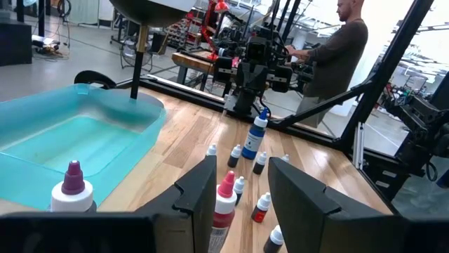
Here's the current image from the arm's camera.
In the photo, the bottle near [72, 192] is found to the left of the gripper.
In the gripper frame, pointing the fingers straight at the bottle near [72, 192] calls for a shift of 12.7cm to the left and 4.9cm down.
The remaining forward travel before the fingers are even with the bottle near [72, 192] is 4.7cm.
